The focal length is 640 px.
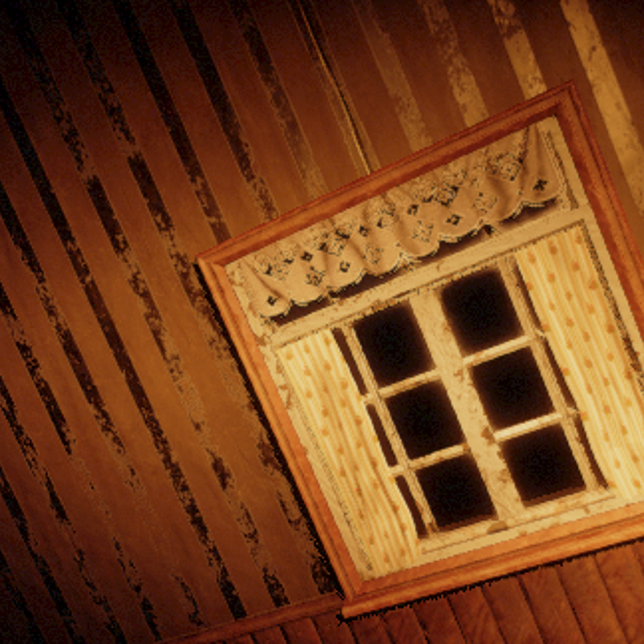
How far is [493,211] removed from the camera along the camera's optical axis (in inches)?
93.0

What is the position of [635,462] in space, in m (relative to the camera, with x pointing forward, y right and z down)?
(2.40, 1.20, 0.53)

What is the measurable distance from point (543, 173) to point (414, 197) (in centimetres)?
48

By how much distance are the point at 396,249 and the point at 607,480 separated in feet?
3.98

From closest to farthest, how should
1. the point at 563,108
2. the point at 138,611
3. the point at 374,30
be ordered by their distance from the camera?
the point at 563,108 < the point at 374,30 < the point at 138,611

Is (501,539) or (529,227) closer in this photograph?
(529,227)

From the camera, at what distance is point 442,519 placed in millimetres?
7558

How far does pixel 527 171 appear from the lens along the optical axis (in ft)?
7.64

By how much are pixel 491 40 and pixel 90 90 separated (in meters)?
1.64

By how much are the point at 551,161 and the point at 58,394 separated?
2345 millimetres

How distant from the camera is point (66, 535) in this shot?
121 inches

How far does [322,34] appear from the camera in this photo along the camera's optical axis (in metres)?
2.47

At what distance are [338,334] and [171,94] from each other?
2247cm

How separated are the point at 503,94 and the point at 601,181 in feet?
1.58

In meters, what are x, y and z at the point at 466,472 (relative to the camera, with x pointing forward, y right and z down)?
(8.70, 2.00, 2.06)

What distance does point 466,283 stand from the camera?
23425mm

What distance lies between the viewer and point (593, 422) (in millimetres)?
2418

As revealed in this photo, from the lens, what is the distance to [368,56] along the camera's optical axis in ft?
8.04

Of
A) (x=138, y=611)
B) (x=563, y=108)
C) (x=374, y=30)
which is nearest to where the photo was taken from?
(x=563, y=108)

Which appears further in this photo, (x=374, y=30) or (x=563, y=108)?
(x=374, y=30)

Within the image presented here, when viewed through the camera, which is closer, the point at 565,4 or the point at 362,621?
the point at 565,4

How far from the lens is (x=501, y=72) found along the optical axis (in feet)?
7.73

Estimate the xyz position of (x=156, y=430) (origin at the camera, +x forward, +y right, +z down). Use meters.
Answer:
(2.89, -0.75, 0.49)
